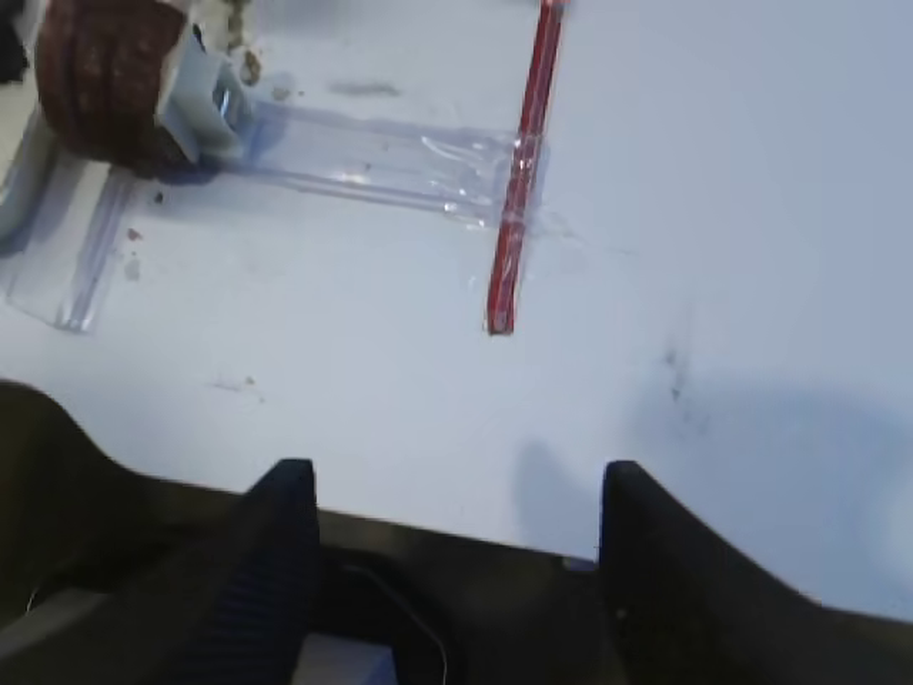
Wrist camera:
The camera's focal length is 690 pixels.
1. Estimate depth: the red strip at pixel 521,171. (Unit: millimeters) Roughly is fine. Answer in JSON.
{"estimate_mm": 294}
2. Estimate depth: the dark red meat patty at pixel 107,73. (Unit: millimeters) Roughly is fine. Answer in JSON.
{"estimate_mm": 244}
3. teleop check: sideways distance from claw to the dark red meat patty at pixel 107,73? (Unit: millimeters) Roughly is fine. Answer in JSON. Use signs: + is right.
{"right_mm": -121}
